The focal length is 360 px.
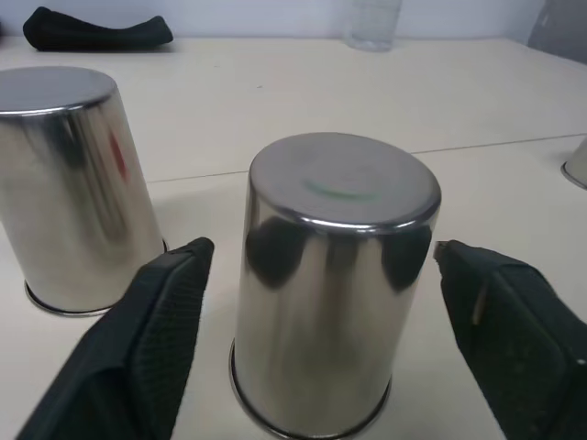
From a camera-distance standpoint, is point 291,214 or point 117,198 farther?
point 117,198

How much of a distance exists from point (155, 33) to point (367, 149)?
42.7cm

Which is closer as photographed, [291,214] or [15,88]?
[291,214]

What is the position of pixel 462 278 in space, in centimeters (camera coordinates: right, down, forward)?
(4.0, 1.3, 8.4)

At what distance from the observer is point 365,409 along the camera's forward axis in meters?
0.113

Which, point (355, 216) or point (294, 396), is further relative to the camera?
point (294, 396)

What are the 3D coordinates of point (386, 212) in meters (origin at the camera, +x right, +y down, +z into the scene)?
(0.020, -0.002, 0.078)

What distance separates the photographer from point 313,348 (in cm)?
9.3

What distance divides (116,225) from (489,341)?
0.121 m

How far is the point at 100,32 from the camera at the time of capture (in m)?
0.406

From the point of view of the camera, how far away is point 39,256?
127mm

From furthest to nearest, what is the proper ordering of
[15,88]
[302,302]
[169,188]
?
[169,188] > [15,88] > [302,302]

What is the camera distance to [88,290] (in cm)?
13.9

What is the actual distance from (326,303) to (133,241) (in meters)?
0.088

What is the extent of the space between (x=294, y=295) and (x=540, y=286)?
5.0 cm

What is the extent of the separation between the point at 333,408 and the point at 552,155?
0.983ft

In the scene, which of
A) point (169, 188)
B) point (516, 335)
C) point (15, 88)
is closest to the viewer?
point (516, 335)

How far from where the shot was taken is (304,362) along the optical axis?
96mm

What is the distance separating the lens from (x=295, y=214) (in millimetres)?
77

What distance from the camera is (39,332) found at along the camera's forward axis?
0.135 metres

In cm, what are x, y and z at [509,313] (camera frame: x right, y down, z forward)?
(4.0, 1.7, 6.6)

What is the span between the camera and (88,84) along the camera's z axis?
0.385ft

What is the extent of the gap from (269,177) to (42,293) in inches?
4.39
